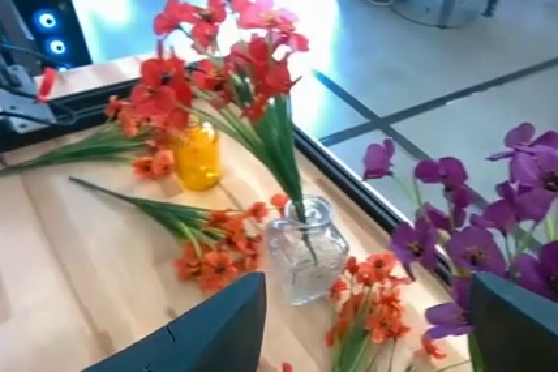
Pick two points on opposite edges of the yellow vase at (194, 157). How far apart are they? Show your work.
Physical size ≈ 5.8 cm
Endpoints: (175, 159), (219, 155)
Size in the image = √((219 − 175)² + (159 − 155)²) = 44 px
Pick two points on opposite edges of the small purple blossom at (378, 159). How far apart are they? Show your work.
Physical size ≈ 2.0 cm
Endpoints: (377, 177), (380, 145)
Size in the image = √((380 − 377)² + (177 − 145)²) = 32 px
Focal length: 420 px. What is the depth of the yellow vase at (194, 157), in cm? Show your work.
Distance from the camera = focal length × physical size / size in the image = 420 × 5.8 / 44 = 55.4 cm
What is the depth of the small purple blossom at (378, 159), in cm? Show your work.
Distance from the camera = focal length × physical size / size in the image = 420 × 2.0 / 32 = 26.2 cm
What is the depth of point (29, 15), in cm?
178.5
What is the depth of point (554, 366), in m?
0.072
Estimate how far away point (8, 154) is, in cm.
58.7
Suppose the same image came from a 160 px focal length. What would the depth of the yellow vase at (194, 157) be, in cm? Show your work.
Distance from the camera = focal length × physical size / size in the image = 160 × 5.8 / 44 = 21.1 cm
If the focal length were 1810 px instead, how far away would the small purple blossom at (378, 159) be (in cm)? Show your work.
Distance from the camera = focal length × physical size / size in the image = 1810 × 2.0 / 32 = 113.1 cm
